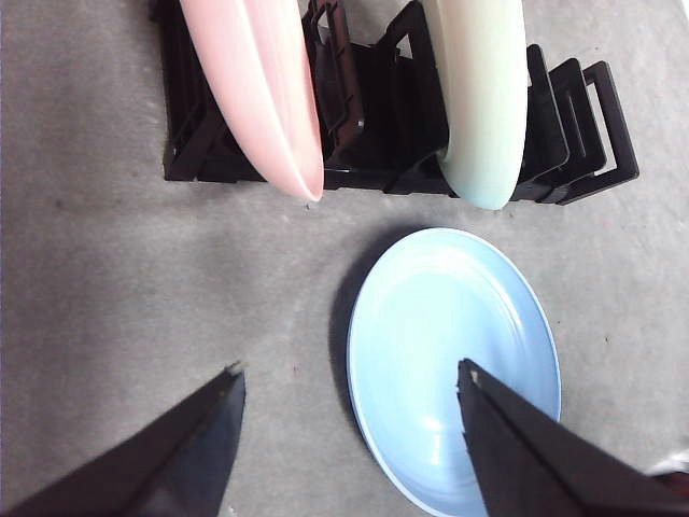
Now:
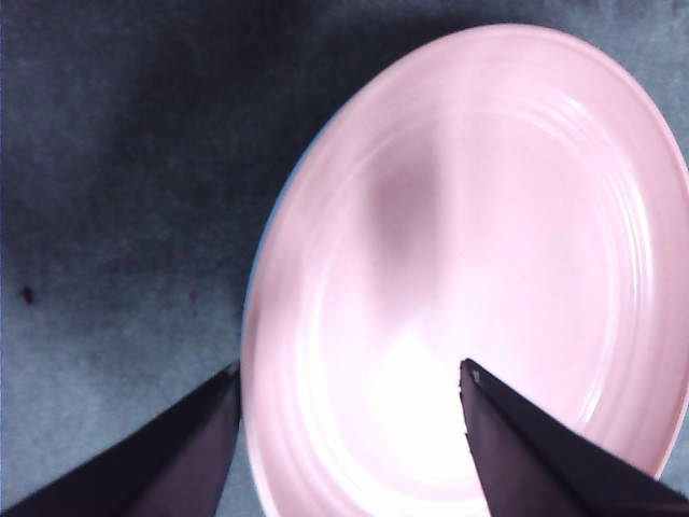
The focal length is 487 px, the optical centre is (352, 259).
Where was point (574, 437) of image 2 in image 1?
on the gripper
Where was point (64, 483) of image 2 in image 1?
on the gripper
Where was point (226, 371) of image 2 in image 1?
on the gripper
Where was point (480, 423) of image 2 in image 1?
on the gripper
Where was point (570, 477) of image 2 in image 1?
on the gripper
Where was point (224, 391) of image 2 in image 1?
on the gripper
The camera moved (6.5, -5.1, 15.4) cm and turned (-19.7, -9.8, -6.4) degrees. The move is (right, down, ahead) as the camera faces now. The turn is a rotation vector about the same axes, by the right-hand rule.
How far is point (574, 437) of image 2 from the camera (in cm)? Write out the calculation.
In image 1: it moves with the camera, so can't triangulate
Depth by eye ≈ 8.4 cm
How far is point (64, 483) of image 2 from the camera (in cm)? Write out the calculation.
In image 1: it moves with the camera, so can't triangulate
Depth by eye ≈ 7.4 cm
